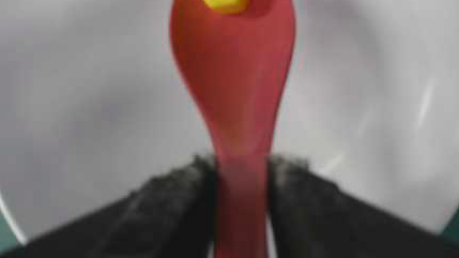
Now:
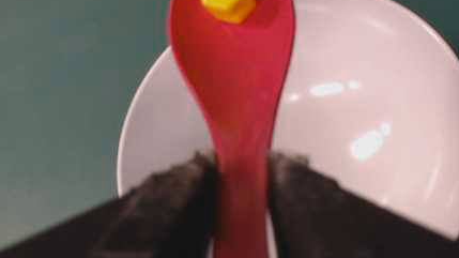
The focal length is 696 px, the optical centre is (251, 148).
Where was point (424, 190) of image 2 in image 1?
[405, 122]
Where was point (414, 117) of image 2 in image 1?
[396, 16]
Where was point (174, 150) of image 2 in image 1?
[62, 58]
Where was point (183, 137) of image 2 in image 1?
[74, 38]
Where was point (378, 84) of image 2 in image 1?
out of view
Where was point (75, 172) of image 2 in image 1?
out of view
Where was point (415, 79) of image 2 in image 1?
out of view
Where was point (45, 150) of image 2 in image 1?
out of view
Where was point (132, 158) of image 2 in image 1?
out of view
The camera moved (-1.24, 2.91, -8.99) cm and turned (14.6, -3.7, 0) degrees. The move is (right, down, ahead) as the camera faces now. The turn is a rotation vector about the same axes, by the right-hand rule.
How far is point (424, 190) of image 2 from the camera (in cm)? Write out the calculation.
Same point in image 1: (405, 122)
Lens distortion: small
With the camera's turn undone = (405, 122) rotated by (-14.6, 3.7, 0) degrees = (457, 303)
Parallax in y = 303 − 190 = 113 px
Pixels from centre = 303 − 148 = 155 px
Depth = (focal length × move down − pixels from centre × move ahead) / parallax = (696 × 2.91 − 155 × (-8.99)) / 113 = (2025.36 − (-1393.45)) / 113 = 3418.81 / 113 = 30.3 cm
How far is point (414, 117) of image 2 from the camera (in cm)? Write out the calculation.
Same point in image 1: (396, 16)
Lens distortion: small
With the camera's turn undone = (396, 16) rotated by (-14.6, 3.7, 0) degrees = (441, 194)
Parallax in y = 194 − 117 = 77 px
Pixels from centre = 194 − 148 = 46 px
Depth = (focal length × move down − pixels from centre × move ahead) / parallax = (696 × 2.91 − 46 × (-8.99)) / 77 = (2025.36 − (-413.54)) / 77 = 2438.9 / 77 = 31.7 cm
